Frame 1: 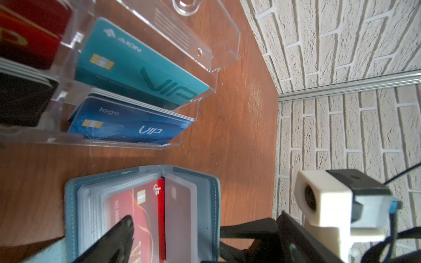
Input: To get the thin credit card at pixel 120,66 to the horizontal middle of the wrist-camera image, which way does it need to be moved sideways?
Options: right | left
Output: right
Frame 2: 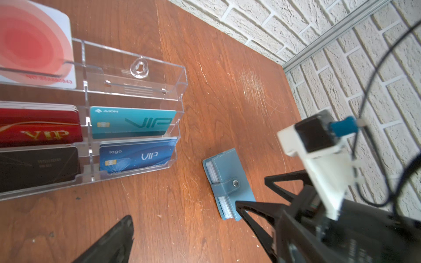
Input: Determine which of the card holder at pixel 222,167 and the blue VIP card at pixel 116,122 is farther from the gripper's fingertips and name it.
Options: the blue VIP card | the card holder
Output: the card holder
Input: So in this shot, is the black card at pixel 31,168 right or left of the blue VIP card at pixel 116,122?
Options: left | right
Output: left
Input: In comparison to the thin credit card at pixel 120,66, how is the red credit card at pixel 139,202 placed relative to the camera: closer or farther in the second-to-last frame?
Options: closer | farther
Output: farther
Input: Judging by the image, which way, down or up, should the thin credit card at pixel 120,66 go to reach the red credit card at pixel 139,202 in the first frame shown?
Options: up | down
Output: down
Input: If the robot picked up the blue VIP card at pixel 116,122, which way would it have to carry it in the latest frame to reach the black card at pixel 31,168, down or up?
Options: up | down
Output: down
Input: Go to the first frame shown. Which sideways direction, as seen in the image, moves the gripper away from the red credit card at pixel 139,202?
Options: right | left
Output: right
